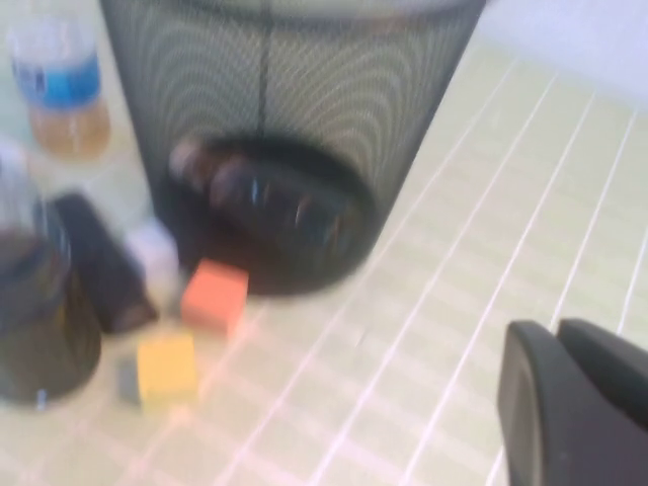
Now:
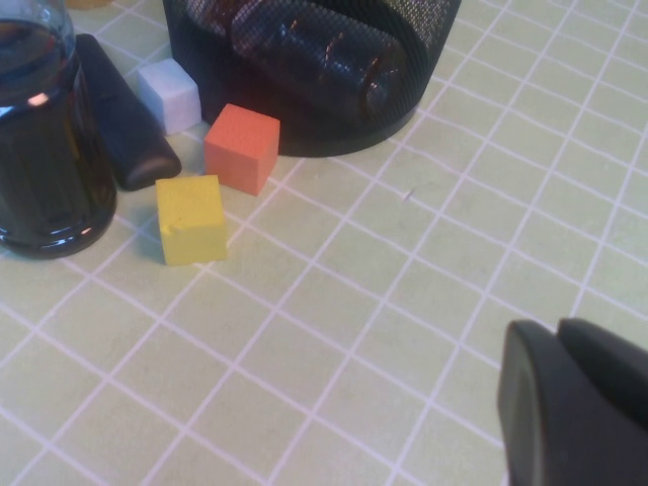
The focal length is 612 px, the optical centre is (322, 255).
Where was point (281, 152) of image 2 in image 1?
[251, 294]
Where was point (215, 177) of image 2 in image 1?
[189, 335]
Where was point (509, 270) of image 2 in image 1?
[450, 409]
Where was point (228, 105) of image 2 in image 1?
[203, 260]
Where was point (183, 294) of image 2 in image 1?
[159, 441]
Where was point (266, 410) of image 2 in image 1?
out of view
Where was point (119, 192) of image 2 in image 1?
[104, 339]
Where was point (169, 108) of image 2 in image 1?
[149, 262]
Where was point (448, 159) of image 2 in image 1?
[398, 298]
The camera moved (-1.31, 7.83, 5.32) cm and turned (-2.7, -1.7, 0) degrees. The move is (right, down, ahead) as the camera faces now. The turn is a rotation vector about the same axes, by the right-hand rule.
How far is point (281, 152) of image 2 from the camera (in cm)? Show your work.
Match in image 1: (251, 294)
Lens distortion: small
Without the rotation = (251, 294) rotated by (2.7, 1.7, 0) degrees = (269, 265)
Parallax in y = 265 - 152 = 113 px
Pixels from centre = 265 - 255 = 10 px
Depth = (focal length * move down - pixels from centre * move ahead) / parallax = (612 * 7.83 - 10 * 5.32) / 113 = (4791.96 - 53.2) / 113 = 4738.76 / 113 = 41.9 cm
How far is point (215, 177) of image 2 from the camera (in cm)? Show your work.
Match in image 1: (189, 335)
Lens distortion: small
Without the rotation = (189, 335) rotated by (2.7, 1.7, 0) degrees = (209, 305)
Parallax in y = 305 - 177 = 128 px
Pixels from centre = 305 - 255 = 50 px
Depth = (focal length * move down - pixels from centre * move ahead) / parallax = (612 * 7.83 - 50 * 5.32) / 128 = (4791.96 - 266) / 128 = 4525.96 / 128 = 35.4 cm
